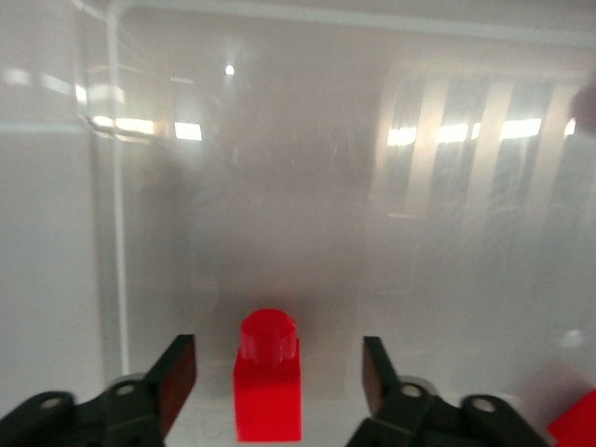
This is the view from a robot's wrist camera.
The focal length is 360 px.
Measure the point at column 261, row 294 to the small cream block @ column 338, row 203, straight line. There isn't a small cream block in this view.
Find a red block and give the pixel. column 269, row 391
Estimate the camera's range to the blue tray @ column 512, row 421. I'd need a view that shows the blue tray, and this one doesn't.
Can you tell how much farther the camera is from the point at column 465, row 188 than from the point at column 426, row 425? 3.2in
